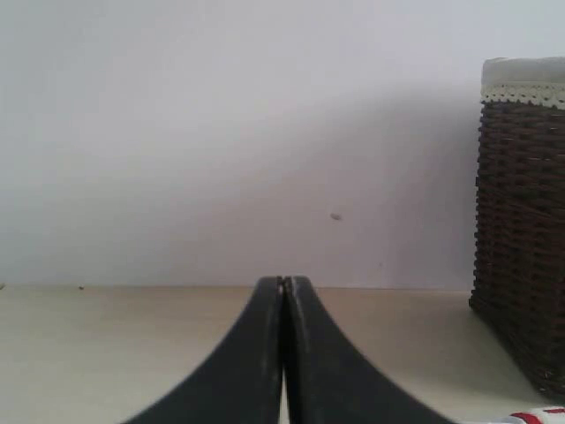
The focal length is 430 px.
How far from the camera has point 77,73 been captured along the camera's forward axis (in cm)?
62.7

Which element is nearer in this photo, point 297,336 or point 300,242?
point 297,336

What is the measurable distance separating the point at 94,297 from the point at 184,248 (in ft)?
0.493

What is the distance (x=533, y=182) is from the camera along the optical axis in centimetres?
48.3

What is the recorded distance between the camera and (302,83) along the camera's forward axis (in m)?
0.632

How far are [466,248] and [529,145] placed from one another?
0.848ft

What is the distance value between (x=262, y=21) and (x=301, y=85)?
102 millimetres

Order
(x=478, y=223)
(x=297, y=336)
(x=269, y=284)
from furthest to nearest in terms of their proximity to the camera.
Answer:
(x=478, y=223), (x=269, y=284), (x=297, y=336)

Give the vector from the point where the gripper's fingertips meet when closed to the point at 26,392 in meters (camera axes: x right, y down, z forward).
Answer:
(-0.267, 0.176, 0.337)

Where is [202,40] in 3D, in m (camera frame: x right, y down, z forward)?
(-0.110, -0.214, 0.616)

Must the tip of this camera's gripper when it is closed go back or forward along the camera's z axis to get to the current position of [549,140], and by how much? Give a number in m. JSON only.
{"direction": "forward", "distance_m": 0.333}

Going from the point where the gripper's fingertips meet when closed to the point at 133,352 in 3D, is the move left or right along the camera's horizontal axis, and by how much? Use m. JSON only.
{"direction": "left", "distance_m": 0.181}

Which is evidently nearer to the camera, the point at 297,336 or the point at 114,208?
the point at 297,336

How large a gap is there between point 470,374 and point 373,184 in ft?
0.945

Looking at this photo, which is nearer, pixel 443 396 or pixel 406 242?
pixel 443 396

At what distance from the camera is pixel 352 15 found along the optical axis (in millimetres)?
608

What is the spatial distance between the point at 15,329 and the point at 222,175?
342mm

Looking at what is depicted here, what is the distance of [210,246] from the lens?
27.50 inches

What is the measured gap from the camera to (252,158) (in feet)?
2.169

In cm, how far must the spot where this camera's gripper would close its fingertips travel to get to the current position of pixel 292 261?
59.2

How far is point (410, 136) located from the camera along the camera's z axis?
654mm

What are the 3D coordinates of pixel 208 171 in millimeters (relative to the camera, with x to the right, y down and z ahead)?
(-110, -32, 666)

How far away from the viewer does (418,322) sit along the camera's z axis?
62.2cm

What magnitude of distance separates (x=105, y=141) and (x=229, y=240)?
0.789ft

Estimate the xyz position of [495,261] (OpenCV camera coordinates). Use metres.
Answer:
(0.283, 0.091, 0.577)

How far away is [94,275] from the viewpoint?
2.331 feet

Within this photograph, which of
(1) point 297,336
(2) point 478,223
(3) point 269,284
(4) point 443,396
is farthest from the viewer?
(2) point 478,223
